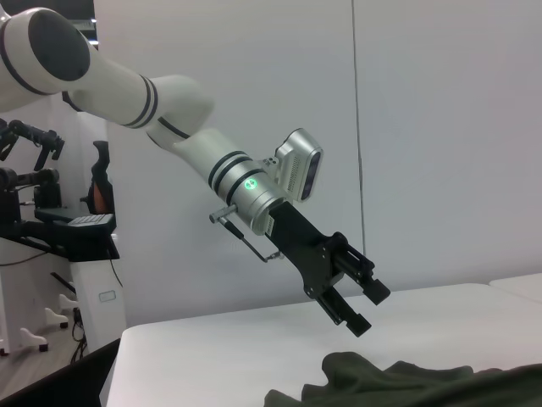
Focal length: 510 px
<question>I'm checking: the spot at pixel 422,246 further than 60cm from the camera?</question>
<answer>Yep</answer>
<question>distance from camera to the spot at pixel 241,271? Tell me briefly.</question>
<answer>84.4cm from the camera.</answer>
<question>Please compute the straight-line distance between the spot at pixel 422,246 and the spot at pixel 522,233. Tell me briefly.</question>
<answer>roughly 18.8cm</answer>
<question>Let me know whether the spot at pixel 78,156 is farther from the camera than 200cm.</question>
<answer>Yep</answer>
